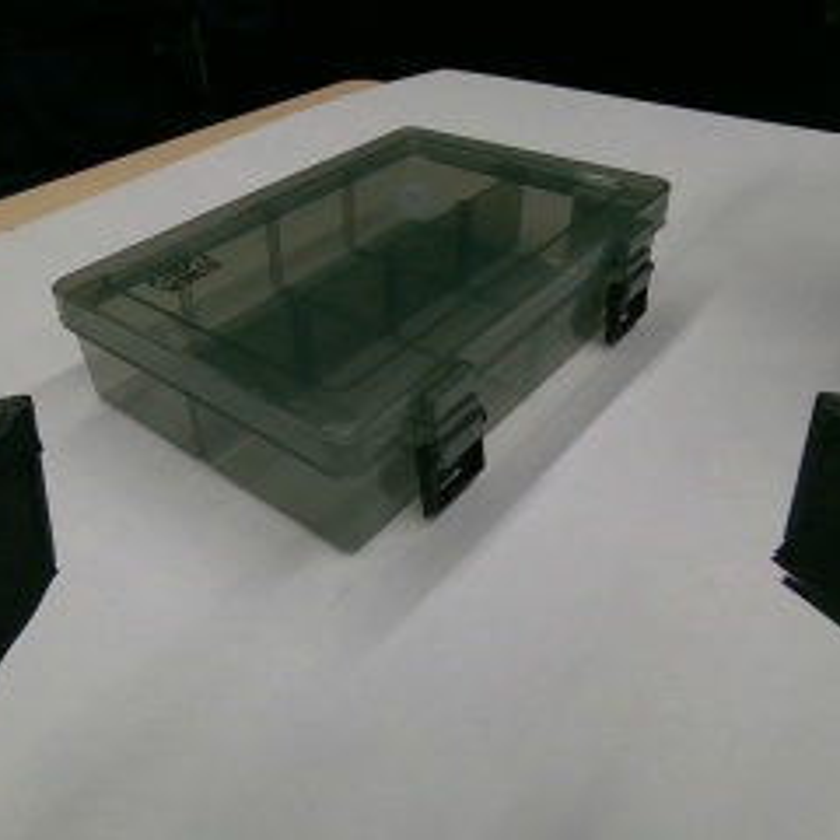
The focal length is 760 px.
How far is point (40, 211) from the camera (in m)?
0.48
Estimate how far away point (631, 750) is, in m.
0.17
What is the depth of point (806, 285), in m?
0.33
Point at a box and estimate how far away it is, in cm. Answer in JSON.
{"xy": [323, 330], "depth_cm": 26.8}
